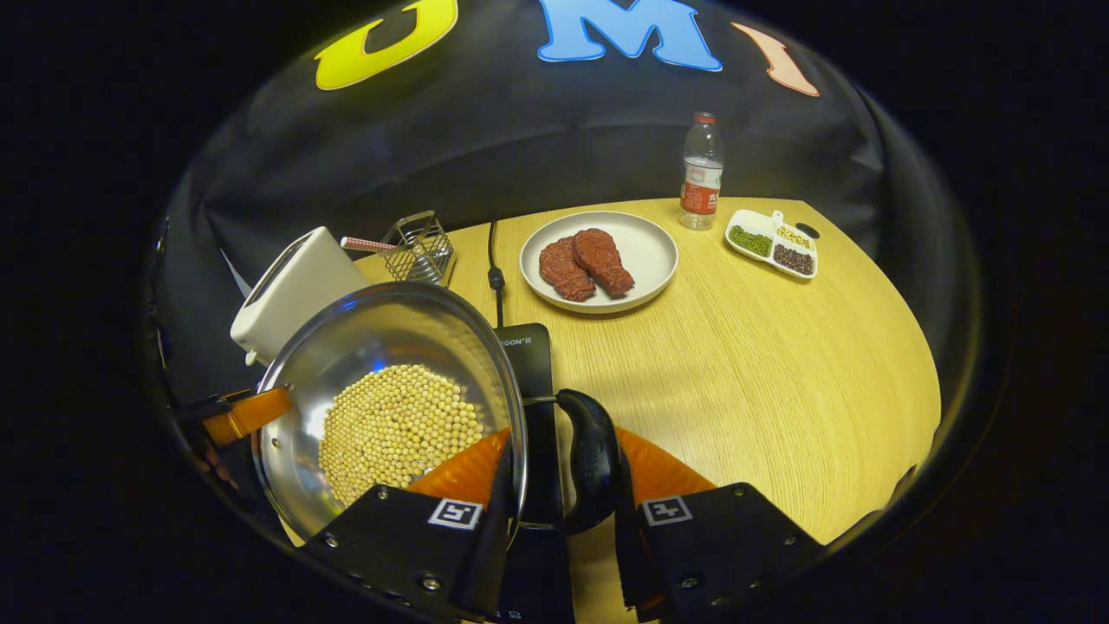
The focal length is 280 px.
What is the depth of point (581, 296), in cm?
31.9
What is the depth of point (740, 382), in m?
0.225
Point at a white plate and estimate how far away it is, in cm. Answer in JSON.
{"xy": [645, 243], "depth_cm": 37.7}
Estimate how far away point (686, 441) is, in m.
0.203
